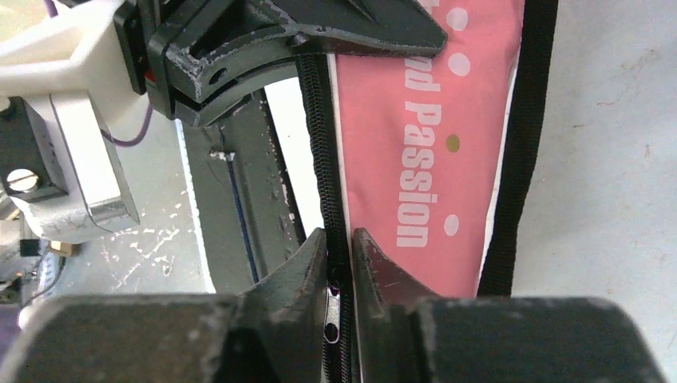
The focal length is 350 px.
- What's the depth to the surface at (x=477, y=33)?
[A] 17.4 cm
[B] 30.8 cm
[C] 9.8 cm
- A
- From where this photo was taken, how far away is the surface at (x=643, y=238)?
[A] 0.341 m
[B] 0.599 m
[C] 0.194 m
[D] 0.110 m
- C
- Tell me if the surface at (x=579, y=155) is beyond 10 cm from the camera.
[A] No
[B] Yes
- B
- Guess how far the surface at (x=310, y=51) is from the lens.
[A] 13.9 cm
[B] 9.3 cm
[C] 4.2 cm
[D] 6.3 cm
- A
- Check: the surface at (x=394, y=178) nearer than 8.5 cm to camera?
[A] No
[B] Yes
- A
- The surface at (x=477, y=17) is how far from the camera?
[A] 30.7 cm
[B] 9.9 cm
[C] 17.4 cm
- C
